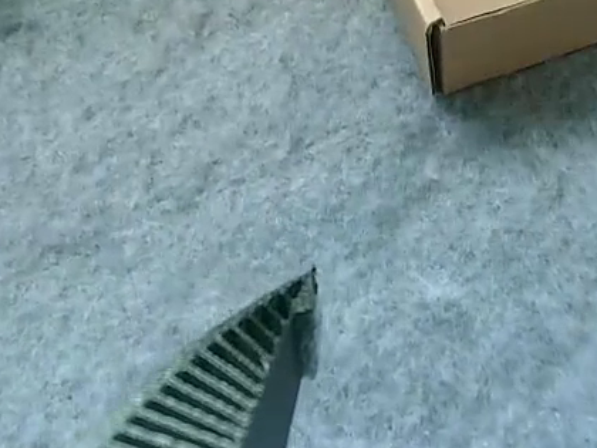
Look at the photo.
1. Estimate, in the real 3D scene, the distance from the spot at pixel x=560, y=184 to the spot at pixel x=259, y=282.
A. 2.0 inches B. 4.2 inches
B
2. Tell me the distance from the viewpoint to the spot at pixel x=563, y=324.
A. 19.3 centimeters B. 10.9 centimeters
A
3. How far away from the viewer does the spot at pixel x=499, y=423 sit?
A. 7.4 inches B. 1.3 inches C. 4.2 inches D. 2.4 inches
A
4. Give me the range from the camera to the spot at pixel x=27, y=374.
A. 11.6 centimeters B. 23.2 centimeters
B
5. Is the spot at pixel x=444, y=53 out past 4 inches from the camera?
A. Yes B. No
A
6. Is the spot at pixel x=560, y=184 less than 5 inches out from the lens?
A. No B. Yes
A
